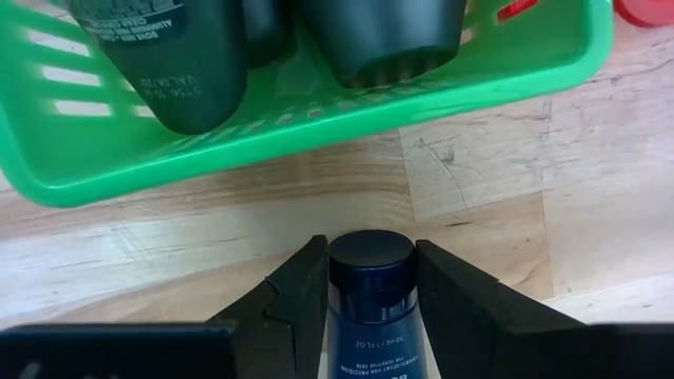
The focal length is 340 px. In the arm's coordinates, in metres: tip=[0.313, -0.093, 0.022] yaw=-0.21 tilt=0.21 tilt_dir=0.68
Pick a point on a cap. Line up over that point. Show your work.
Cap: pixel (347, 306)
Where the gripper would land: (371, 252)
Error right in the image ≈ -0.009 m
Error up in the image ≈ -0.014 m
Image right, in the arm's axes = (cos(yaw), sin(yaw)) = (cos(-0.21), sin(-0.21)) = (0.978, -0.208)
Image up, in the arm's axes = (-sin(yaw), cos(yaw)) = (0.208, 0.978)
Move = error right × image right + error up × image up = -0.009 × (0.978, -0.208) + (-0.014) × (0.208, 0.978) = (-0.012, -0.012) m
Target = tip + move = (0.313, -0.093) + (-0.012, -0.012) = (0.301, -0.105) m
Distance to move = √((-0.012)² + (-0.012)²) = 0.017 m
Lined up before moving (within 0.02 m)? 0.017 < 0.02, so yes
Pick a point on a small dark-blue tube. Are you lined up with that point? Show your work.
Small dark-blue tube: pixel (369, 337)
Where the gripper would land: (371, 252)
Error right in the image ≈ -0.002 m
Error up in the image ≈ -0.023 m
Image right, in the arm's axes = (cos(yaw), sin(yaw)) = (cos(-0.21), sin(-0.21)) = (0.978, -0.208)
Image up, in the arm's axes = (-sin(yaw), cos(yaw)) = (0.208, 0.978)
Move = error right × image right + error up × image up = -0.002 × (0.978, -0.208) + (-0.023) × (0.208, 0.978) = (-0.007, -0.022) m
Target = tip + move = (0.313, -0.093) + (-0.007, -0.022) = (0.306, -0.115) m
Distance to move = √((-0.007)² + (-0.022)²) = 0.023 m
Lined up (within 0.02 m)? 0.023 ≥ 0.02, so no
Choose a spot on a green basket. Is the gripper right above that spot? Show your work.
Green basket: pixel (264, 148)
Where the gripper would land: (371, 252)
Error right in the image ≈ -0.029 m
Error up in the image ≈ 0.036 m
Image right, in the arm's axes = (cos(yaw), sin(yaw)) = (cos(-0.21), sin(-0.21)) = (0.978, -0.208)
Image up, in the arm's axes = (-sin(yaw), cos(yaw)) = (0.208, 0.978)
Move = error right × image right + error up × image up = -0.029 × (0.978, -0.208) + 0.036 × (0.208, 0.978) = (-0.021, 0.041) m
Target = tip + move = (0.313, -0.093) + (-0.021, 0.041) = (0.292, -0.052) m
Distance to move = √((-0.021)² + 0.041²) = 0.046 m
Lined up (within 0.02 m)? 0.046 ≥ 0.02, so no
